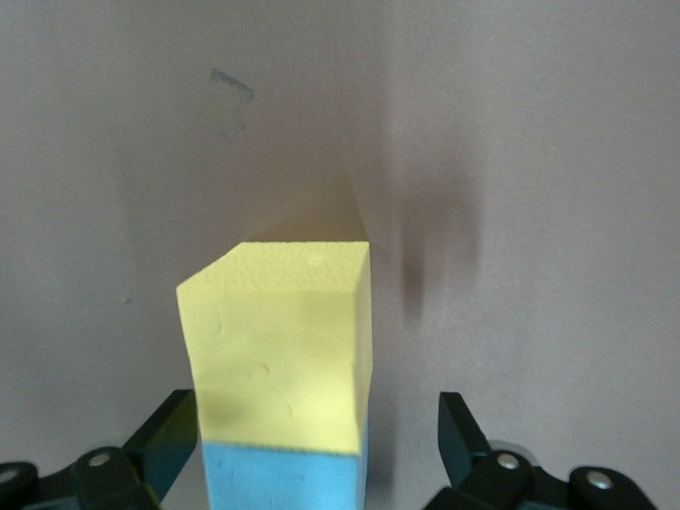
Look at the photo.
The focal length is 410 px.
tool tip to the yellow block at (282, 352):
4.4 cm.
